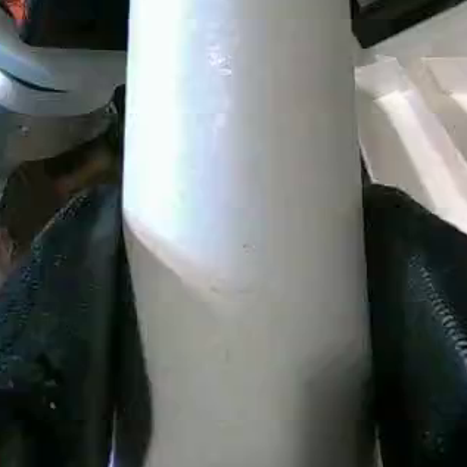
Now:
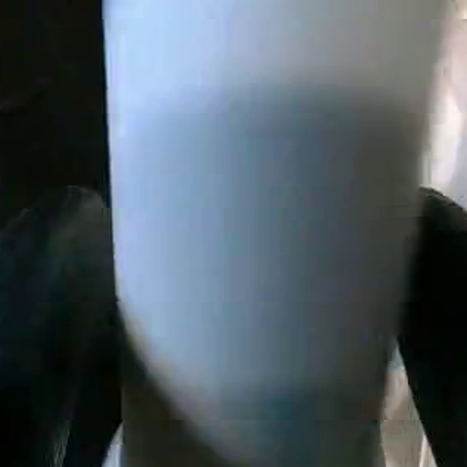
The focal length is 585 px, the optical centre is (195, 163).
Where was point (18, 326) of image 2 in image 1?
on the gripper
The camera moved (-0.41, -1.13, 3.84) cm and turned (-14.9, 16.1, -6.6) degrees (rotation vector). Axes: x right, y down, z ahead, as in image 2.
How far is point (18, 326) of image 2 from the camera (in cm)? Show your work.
In image 1: it moves with the camera, so can't triangulate
Depth ≈ 6.4 cm
